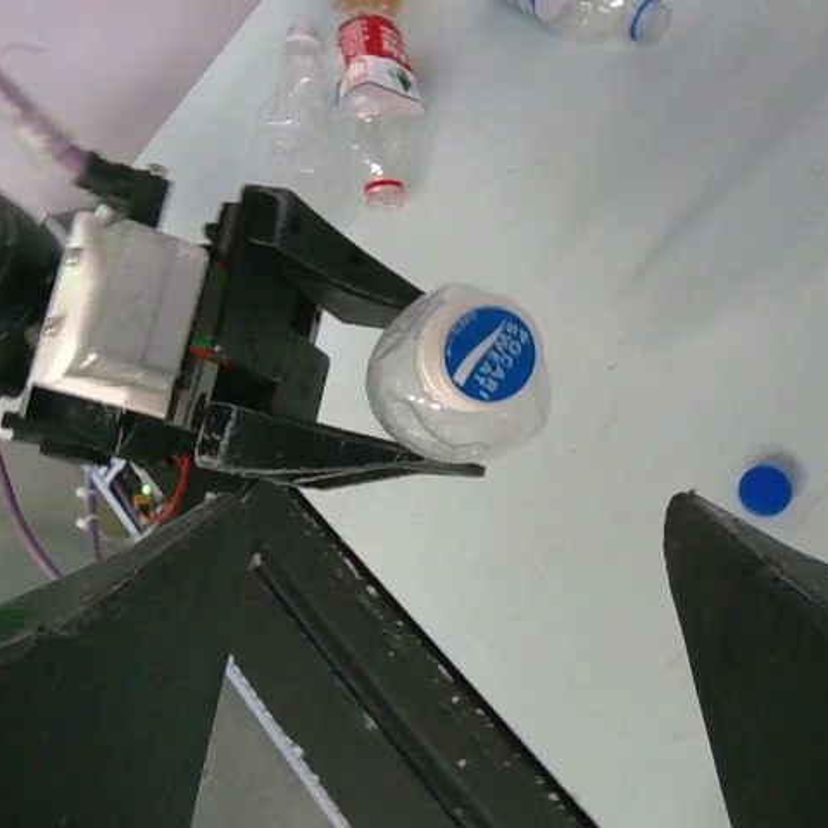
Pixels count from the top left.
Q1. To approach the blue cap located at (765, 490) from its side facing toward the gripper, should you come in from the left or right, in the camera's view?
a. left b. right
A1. a.

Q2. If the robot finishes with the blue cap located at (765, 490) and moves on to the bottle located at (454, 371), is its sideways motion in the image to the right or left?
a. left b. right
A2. a.

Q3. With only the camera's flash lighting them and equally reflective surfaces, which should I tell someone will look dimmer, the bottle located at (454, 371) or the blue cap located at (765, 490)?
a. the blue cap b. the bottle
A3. a.

